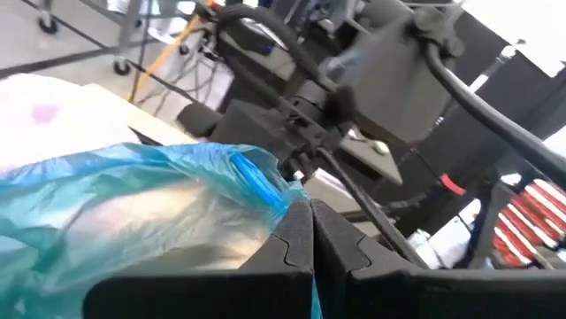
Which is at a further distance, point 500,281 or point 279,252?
point 279,252

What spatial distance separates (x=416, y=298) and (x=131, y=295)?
36 millimetres

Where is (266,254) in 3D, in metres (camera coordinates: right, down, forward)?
(-0.004, 0.021, 0.064)

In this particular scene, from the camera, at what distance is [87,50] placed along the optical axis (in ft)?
7.756

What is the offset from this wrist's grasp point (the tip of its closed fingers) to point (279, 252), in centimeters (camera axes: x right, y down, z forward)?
(-1.1, 0.1, -4.5)

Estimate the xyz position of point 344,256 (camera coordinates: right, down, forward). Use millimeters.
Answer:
(13, 21, 64)

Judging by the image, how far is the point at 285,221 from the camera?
8.3 centimetres

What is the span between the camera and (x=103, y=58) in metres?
2.395

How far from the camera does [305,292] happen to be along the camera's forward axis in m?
0.035

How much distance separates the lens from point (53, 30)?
2.293 metres

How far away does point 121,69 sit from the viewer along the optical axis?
7.936 feet

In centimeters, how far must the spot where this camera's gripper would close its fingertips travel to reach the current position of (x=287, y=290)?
7.5

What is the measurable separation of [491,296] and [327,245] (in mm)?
40

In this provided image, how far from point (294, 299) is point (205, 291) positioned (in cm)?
1.1

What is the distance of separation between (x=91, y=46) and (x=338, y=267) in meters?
3.071

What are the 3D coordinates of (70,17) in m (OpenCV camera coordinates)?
(-1.915, -1.290, 2.521)

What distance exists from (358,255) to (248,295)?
0.036 m

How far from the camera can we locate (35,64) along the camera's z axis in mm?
1897

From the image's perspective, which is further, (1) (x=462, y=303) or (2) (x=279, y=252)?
(2) (x=279, y=252)

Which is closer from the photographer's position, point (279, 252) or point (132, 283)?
point (132, 283)

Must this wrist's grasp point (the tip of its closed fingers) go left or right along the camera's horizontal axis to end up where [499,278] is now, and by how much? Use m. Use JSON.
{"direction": "right", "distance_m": 0.017}

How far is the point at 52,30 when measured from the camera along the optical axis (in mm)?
2293

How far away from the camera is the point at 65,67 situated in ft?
6.671

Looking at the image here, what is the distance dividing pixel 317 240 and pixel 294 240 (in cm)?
1.4
